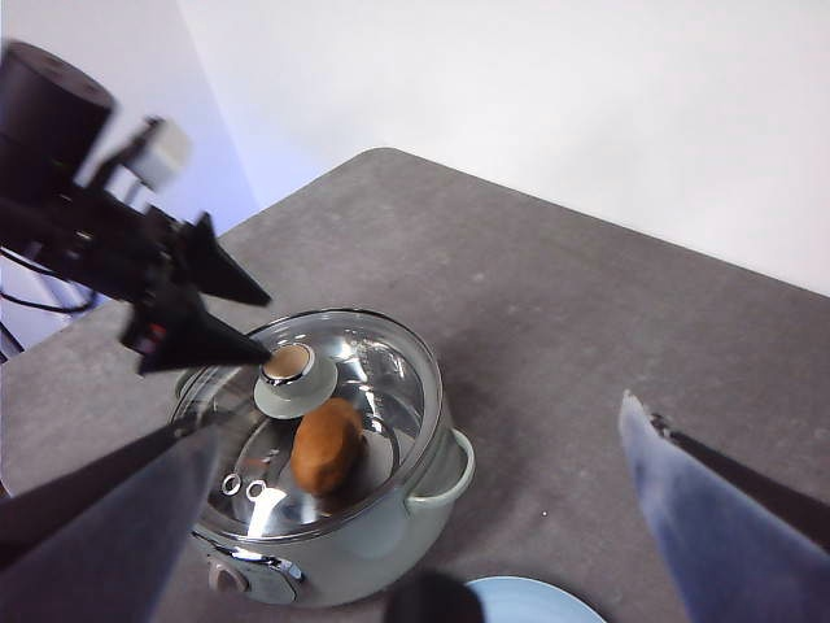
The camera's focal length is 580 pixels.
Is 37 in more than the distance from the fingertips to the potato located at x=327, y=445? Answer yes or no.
yes
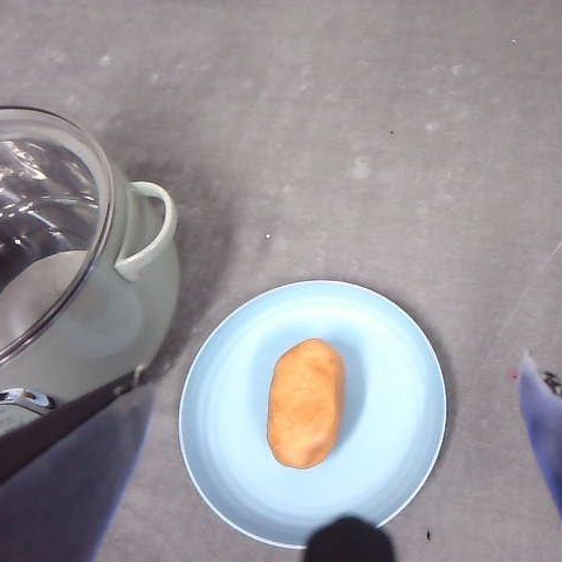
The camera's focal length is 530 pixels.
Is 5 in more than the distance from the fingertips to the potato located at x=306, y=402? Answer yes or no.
no
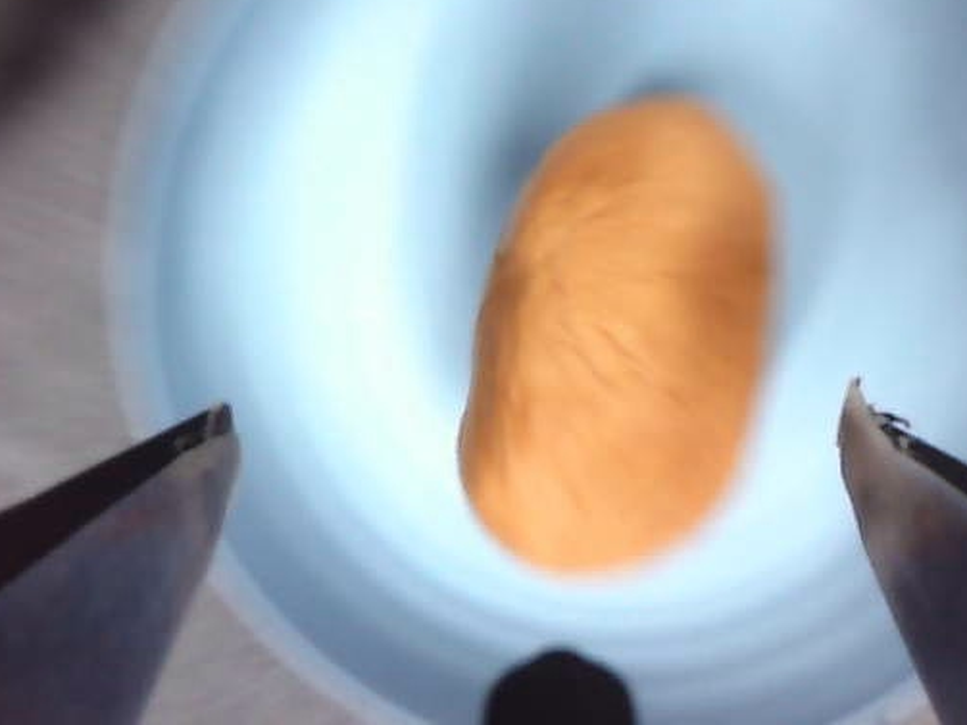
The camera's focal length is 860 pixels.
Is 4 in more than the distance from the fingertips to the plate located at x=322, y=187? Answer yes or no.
yes
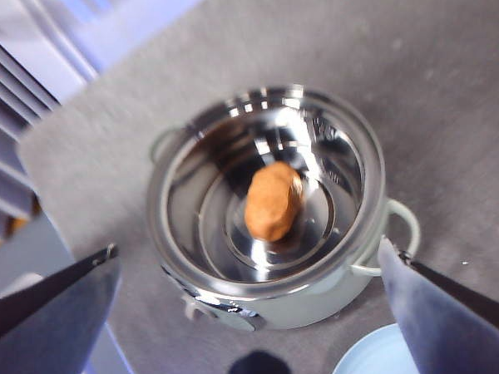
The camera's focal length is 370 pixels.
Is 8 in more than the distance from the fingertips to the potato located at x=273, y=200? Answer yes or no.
no
